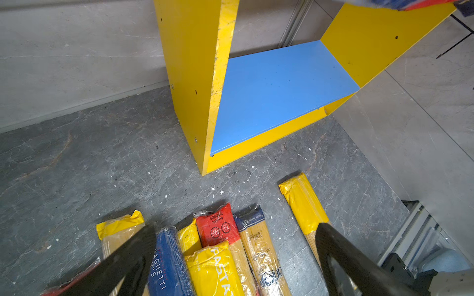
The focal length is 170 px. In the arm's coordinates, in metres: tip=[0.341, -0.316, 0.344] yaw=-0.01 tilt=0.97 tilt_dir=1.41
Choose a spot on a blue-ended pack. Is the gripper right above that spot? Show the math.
Blue-ended pack: at (168, 278)
Where the gripper would land: (206, 234)
Gap right in the picture ≈ -0.061 m
Gap up in the picture ≈ -0.061 m
Picture right, in the arm's axes = (cos(yaw), sin(yaw)) = (cos(-0.01), sin(-0.01)) = (1.000, -0.010)
Picture up, in the arm's axes = (-sin(yaw), cos(yaw)) = (0.010, 1.000)
Move = gap right × picture right + gap up × picture up = -0.061 × (1.000, -0.010) + (-0.061) × (0.010, 1.000) = (-0.062, -0.060) m
New position = tip + move = (0.341, -0.316) + (-0.062, -0.060) = (0.279, -0.376) m
Length of the move = √((-0.062)² + (-0.060)²) = 0.086 m
Lined up (within 0.02 m)? 0.086 ≥ 0.02, so no
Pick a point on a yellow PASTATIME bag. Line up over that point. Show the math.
Yellow PASTATIME bag: at (211, 265)
Where the gripper would land: (206, 234)
Gap right in the picture ≈ 0.011 m
Gap up in the picture ≈ -0.048 m
Picture right, in the arm's axes = (cos(yaw), sin(yaw)) = (cos(-0.01), sin(-0.01)) = (1.000, -0.010)
Picture up, in the arm's axes = (-sin(yaw), cos(yaw)) = (0.010, 1.000)
Move = gap right × picture right + gap up × picture up = 0.011 × (1.000, -0.010) + (-0.048) × (0.010, 1.000) = (0.011, -0.048) m
New position = tip + move = (0.341, -0.316) + (0.011, -0.048) = (0.352, -0.364) m
Length of the move = √(0.011² + (-0.048)²) = 0.049 m
Lined up to begin with (within 0.02 m)? 0.049 ≥ 0.02, so no
